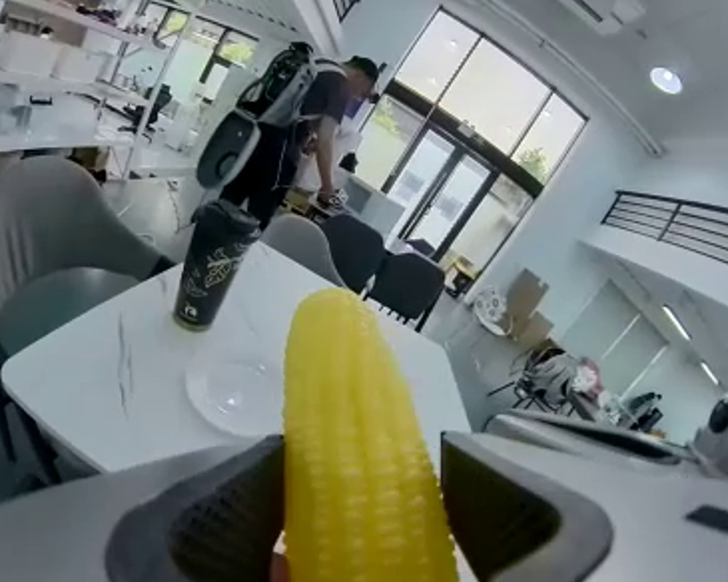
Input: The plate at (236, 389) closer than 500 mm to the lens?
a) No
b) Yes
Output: b) Yes
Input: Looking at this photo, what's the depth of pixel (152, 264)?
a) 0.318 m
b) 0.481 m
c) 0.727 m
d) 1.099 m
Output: c) 0.727 m
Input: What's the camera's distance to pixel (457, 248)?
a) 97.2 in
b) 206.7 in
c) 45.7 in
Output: b) 206.7 in
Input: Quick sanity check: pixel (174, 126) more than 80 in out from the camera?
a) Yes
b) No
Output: a) Yes
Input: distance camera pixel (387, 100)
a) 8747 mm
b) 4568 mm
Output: b) 4568 mm
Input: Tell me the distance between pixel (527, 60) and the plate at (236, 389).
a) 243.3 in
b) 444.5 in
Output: a) 243.3 in
